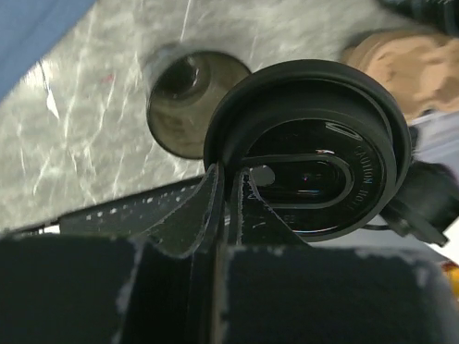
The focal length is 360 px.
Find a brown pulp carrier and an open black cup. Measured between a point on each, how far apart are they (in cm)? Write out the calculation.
Brown pulp carrier: at (415, 63), depth ≈ 40.9 cm
Open black cup: at (195, 100), depth ≈ 36.4 cm
Difference in the image plane ≈ 24.7 cm
Depth difference = 40.9 − 36.4 = 4.5 cm
Total distance = √(difference in the image plane² + depth difference²) = √(24.7² + 4.5²) = 25.1 cm
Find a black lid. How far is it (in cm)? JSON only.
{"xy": [323, 138], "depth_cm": 13.9}
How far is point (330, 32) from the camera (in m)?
0.409
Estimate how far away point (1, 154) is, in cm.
31.5
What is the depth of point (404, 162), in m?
0.153
